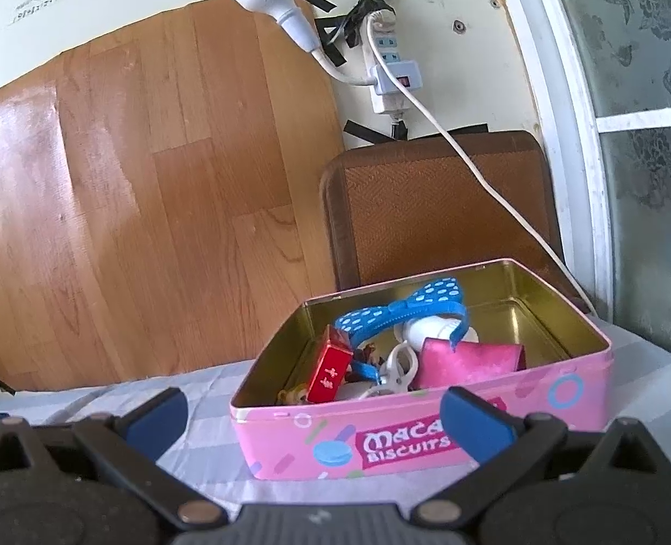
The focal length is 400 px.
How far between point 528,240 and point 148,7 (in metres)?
0.708

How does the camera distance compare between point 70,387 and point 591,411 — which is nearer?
point 591,411

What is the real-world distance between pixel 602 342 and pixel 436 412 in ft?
0.464

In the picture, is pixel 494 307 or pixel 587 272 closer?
pixel 494 307

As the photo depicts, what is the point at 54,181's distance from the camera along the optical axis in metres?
0.509

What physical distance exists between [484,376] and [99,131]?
0.588 meters

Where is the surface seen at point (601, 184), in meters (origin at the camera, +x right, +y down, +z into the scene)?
(0.408, -0.141, 0.516)

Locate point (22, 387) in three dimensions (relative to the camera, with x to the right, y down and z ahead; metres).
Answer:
(-0.604, 0.213, 0.586)

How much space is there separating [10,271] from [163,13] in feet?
1.620

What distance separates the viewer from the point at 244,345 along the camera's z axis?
1.976ft

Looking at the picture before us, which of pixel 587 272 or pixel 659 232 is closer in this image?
pixel 659 232

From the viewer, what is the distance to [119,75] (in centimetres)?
49.1

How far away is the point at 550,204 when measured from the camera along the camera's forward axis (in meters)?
0.583

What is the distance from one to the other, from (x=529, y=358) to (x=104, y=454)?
0.414m

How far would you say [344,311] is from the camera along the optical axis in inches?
22.30

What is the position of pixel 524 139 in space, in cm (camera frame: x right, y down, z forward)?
(29.3, -20.9, 55.8)

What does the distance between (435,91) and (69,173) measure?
0.567 metres

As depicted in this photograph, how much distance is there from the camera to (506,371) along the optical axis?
30.3 cm

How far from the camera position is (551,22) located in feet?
1.589

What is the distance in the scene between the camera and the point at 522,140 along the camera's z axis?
0.557 meters

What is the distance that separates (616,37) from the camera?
381 millimetres

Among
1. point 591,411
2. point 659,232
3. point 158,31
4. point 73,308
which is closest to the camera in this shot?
point 591,411

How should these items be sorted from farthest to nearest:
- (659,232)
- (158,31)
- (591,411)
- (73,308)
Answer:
(73,308), (158,31), (659,232), (591,411)
